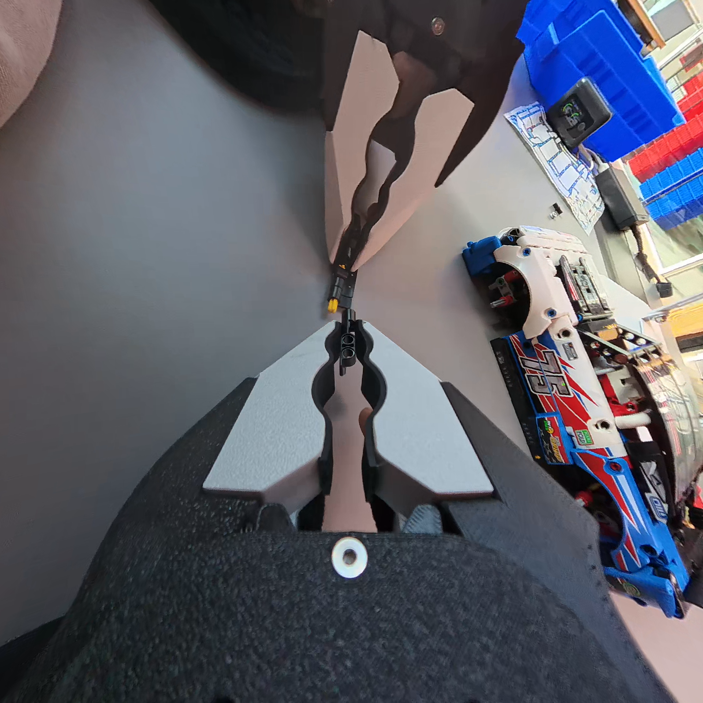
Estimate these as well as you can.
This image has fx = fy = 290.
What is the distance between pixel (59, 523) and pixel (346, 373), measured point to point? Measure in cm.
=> Close to 12.3 cm.
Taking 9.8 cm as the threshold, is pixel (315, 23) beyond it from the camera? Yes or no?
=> Yes.
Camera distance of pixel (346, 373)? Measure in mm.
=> Approximately 164 mm.
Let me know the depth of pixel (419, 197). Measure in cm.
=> 16.2 cm.
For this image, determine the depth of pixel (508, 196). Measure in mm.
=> 331 mm or so.
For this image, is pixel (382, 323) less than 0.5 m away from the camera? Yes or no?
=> Yes.
